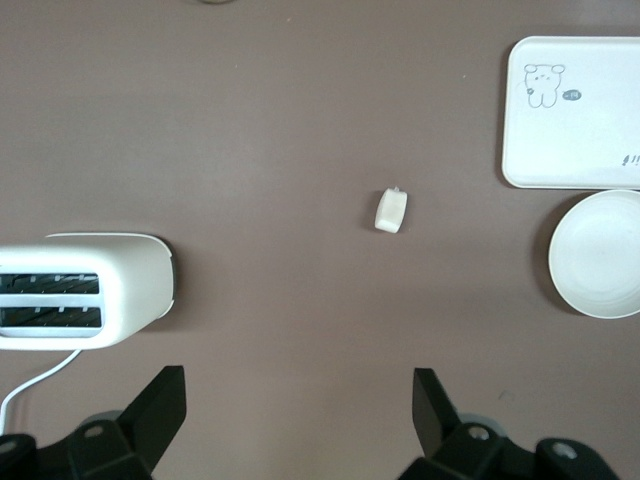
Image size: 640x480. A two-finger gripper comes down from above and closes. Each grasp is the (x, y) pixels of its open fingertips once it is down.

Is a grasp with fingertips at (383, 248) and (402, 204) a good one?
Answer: No

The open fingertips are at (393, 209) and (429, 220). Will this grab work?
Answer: No

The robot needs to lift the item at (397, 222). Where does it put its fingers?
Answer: [[372, 203], [407, 215]]

